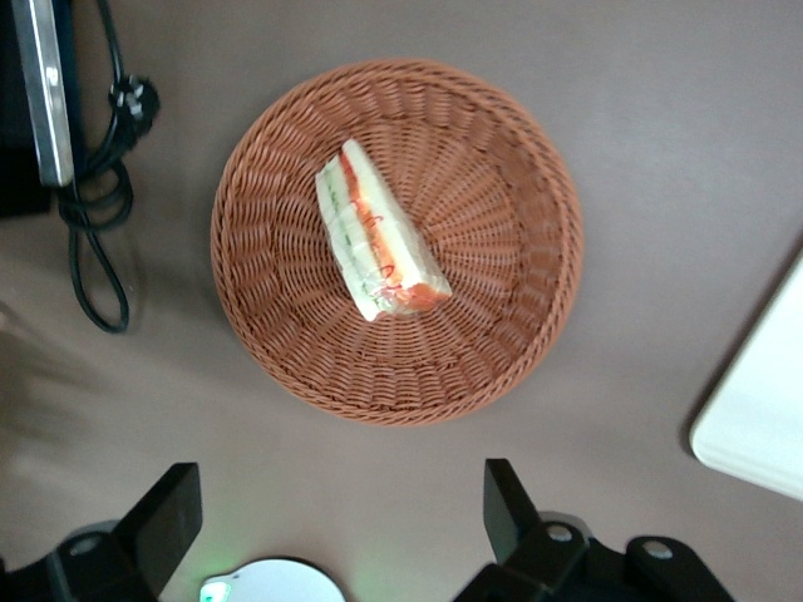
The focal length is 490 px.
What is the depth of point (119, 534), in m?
0.11
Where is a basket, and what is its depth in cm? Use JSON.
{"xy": [467, 162], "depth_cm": 39.7}
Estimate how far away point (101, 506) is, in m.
0.53
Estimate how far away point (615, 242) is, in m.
0.43
